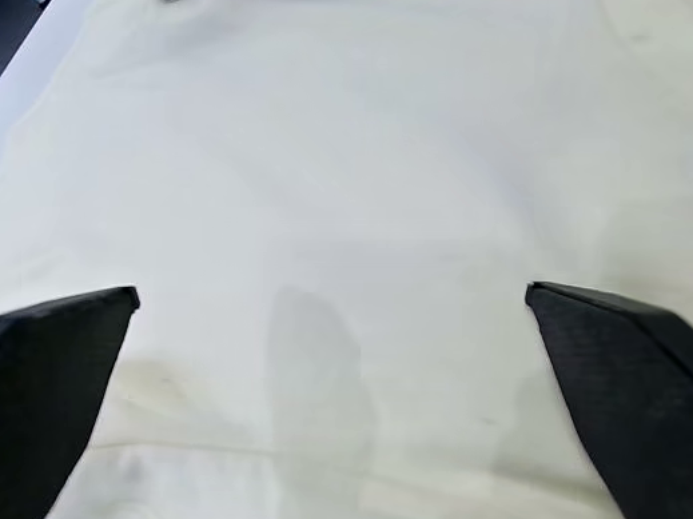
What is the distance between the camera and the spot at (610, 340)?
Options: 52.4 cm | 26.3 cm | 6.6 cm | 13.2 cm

6.6 cm

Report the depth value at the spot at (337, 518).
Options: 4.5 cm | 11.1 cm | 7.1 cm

11.1 cm

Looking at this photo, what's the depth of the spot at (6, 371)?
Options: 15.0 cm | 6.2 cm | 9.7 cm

6.2 cm

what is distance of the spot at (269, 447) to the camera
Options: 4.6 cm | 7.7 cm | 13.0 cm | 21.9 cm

13.0 cm

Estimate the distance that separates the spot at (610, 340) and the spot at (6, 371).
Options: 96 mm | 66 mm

96 mm

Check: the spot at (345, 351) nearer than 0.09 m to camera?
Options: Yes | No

No

